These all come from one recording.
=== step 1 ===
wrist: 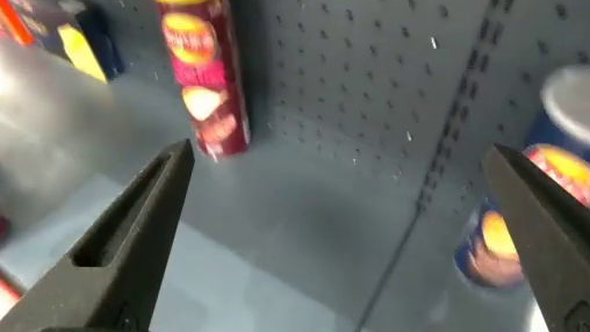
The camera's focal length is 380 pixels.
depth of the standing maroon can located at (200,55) 0.353 meters
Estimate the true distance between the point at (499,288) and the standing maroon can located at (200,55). 0.349 meters
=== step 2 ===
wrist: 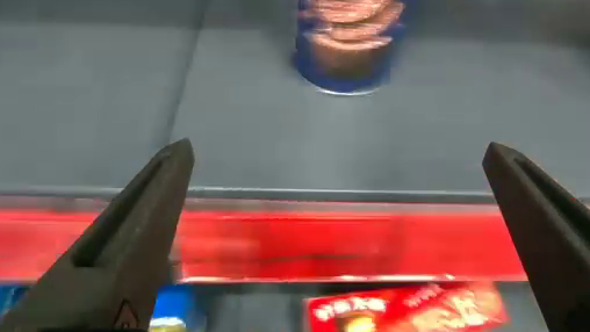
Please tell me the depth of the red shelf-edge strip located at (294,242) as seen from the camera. 0.186 meters
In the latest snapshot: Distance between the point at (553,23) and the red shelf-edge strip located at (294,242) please 0.259 meters
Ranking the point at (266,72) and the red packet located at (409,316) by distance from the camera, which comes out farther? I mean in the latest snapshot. the red packet located at (409,316)
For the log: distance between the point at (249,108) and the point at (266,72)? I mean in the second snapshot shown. 0.032 meters
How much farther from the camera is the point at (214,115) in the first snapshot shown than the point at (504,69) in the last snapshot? 0.165 meters
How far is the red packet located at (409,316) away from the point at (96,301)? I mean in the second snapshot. 0.447 meters
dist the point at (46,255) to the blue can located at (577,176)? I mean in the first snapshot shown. 0.462 meters
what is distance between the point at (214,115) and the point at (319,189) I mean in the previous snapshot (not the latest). 0.140 meters
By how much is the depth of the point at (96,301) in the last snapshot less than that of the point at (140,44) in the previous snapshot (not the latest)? 0.445 meters
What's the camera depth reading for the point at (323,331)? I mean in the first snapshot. 0.334 meters
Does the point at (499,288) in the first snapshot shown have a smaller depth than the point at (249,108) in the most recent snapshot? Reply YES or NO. NO
